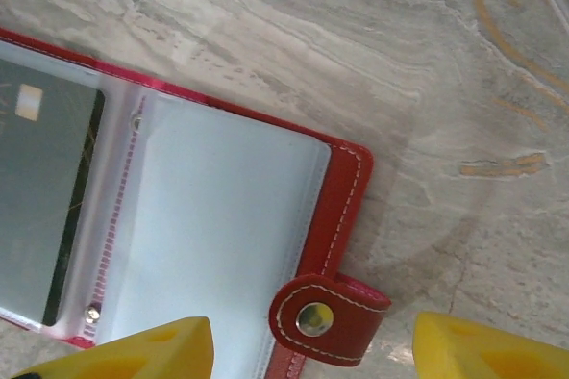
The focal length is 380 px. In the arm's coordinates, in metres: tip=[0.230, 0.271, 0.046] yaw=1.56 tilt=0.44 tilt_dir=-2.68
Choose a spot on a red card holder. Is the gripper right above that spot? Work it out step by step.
Red card holder: pixel (325, 315)
Spot straight below the gripper: (316, 326)
Error right in the picture ≈ 0.002 m
Error up in the picture ≈ 0.002 m
Picture right, in the arm's axes = (cos(yaw), sin(yaw)) = (cos(1.56), sin(1.56)) = (0.011, 1.000)
Picture up, in the arm's axes = (-sin(yaw), cos(yaw)) = (-1.000, 0.011)
Move = error right × picture right + error up × picture up = 0.002 × (0.011, 1.000) + 0.002 × (-1.000, 0.011) = (-0.002, 0.002) m
Target = tip + move = (0.230, 0.271) + (-0.002, 0.002) = (0.228, 0.273) m
Length of the move = √((-0.002)² + 0.002²) = 0.003 m
Lined up (within 0.02 m)? 0.003 < 0.02, so yes
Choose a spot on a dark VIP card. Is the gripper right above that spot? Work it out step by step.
Dark VIP card: pixel (50, 113)
Spot straight below the gripper: (316, 326)
Error right in the picture ≈ -0.094 m
Error up in the picture ≈ 0.061 m
Picture right, in the arm's axes = (cos(yaw), sin(yaw)) = (cos(1.56), sin(1.56)) = (0.011, 1.000)
Picture up, in the arm's axes = (-sin(yaw), cos(yaw)) = (-1.000, 0.011)
Move = error right × picture right + error up × picture up = -0.094 × (0.011, 1.000) + 0.061 × (-1.000, 0.011) = (-0.062, -0.093) m
Target = tip + move = (0.230, 0.271) + (-0.062, -0.093) = (0.168, 0.178) m
Length of the move = √((-0.062)² + (-0.093)²) = 0.112 m
Lined up (within 0.02 m)? 0.112 ≥ 0.02, so no
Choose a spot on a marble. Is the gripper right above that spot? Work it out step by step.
Marble: pixel (443, 64)
Spot straight below the gripper: (316, 326)
Error right in the picture ≈ 0.034 m
Error up in the picture ≈ 0.070 m
Picture right, in the arm's axes = (cos(yaw), sin(yaw)) = (cos(1.56), sin(1.56)) = (0.011, 1.000)
Picture up, in the arm's axes = (-sin(yaw), cos(yaw)) = (-1.000, 0.011)
Move = error right × picture right + error up × picture up = 0.034 × (0.011, 1.000) + 0.070 × (-1.000, 0.011) = (-0.070, 0.035) m
Target = tip + move = (0.230, 0.271) + (-0.070, 0.035) = (0.160, 0.306) m
Length of the move = √((-0.070)² + 0.035²) = 0.078 m
Lined up (within 0.02 m)? 0.078 ≥ 0.02, so no
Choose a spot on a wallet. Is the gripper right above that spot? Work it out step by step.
Wallet: pixel (163, 202)
Spot straight below the gripper: (316, 326)
Error right in the picture ≈ -0.058 m
Error up in the picture ≈ 0.029 m
Picture right, in the arm's axes = (cos(yaw), sin(yaw)) = (cos(1.56), sin(1.56)) = (0.011, 1.000)
Picture up, in the arm's axes = (-sin(yaw), cos(yaw)) = (-1.000, 0.011)
Move = error right × picture right + error up × picture up = -0.058 × (0.011, 1.000) + 0.029 × (-1.000, 0.011) = (-0.030, -0.058) m
Target = tip + move = (0.230, 0.271) + (-0.030, -0.058) = (0.200, 0.213) m
Length of the move = √((-0.030)² + (-0.058)²) = 0.065 m
Lined up (within 0.02 m)? 0.065 ≥ 0.02, so no
